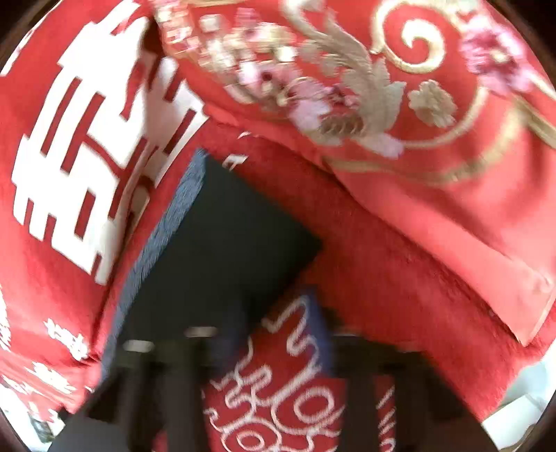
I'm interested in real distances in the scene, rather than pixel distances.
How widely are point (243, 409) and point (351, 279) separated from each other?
125mm

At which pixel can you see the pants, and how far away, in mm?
(226, 250), 154 mm

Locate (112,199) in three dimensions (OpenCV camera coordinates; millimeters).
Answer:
(-191, -43, 198)

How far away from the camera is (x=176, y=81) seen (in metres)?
0.200

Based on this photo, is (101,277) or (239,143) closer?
(239,143)

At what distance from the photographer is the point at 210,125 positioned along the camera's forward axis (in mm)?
221

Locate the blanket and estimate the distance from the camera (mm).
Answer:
[365,278], 109 mm

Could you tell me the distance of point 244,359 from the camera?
131 millimetres

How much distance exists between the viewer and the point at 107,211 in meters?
0.202

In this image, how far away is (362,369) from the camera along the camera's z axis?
0.200 feet

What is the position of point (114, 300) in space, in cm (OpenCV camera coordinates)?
(-24.8, 10.2, 25.6)

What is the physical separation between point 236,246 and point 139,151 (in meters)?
0.163

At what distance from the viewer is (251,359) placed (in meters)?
0.129

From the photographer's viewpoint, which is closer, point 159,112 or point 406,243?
point 406,243

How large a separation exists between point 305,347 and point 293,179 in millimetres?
110

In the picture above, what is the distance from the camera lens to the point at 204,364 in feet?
0.211

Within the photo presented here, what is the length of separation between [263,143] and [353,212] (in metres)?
0.095

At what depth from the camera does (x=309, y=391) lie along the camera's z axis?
0.108 metres
